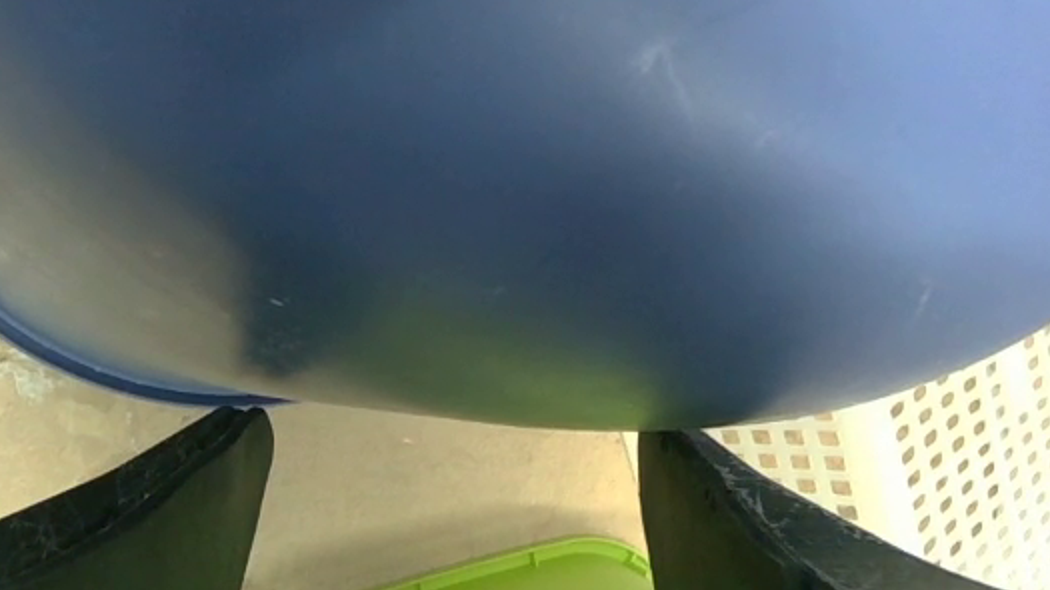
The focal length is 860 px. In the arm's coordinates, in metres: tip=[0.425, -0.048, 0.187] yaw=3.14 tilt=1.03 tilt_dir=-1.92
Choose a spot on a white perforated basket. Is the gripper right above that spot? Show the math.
White perforated basket: pixel (985, 465)
Going straight down, the gripper lands at: (221, 390)
Offset right in the picture ≈ 0.283 m
Offset up in the picture ≈ -0.032 m
Picture right, in the arm's axes = (cos(yaw), sin(yaw)) = (cos(3.14), sin(3.14)) = (-1.000, 0.002)
Picture up, in the arm's axes = (-sin(yaw), cos(yaw)) = (-0.002, -1.000)
Move = offset right × picture right + offset up × picture up = 0.283 × (-1.000, 0.002) + (-0.032) × (-0.002, -1.000) = (-0.283, 0.033) m
Target = tip + move = (0.425, -0.048) + (-0.283, 0.033) = (0.142, -0.015) m
Length of the move = √((-0.283)² + 0.033²) = 0.285 m
Lined up (within 0.02 m)? 0.285 ≥ 0.02, so no
